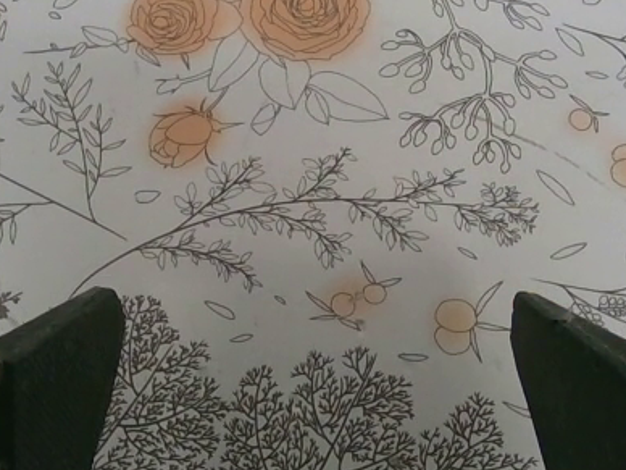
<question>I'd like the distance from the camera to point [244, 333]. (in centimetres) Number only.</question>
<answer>17.1</answer>
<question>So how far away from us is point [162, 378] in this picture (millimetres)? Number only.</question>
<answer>168</answer>
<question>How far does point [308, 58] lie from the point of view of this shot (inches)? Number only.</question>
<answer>7.5</answer>
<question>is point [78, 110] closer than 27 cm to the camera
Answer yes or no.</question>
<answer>Yes</answer>
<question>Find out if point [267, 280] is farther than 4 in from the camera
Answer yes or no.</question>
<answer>Yes</answer>
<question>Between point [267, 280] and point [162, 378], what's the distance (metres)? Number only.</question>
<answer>0.038</answer>
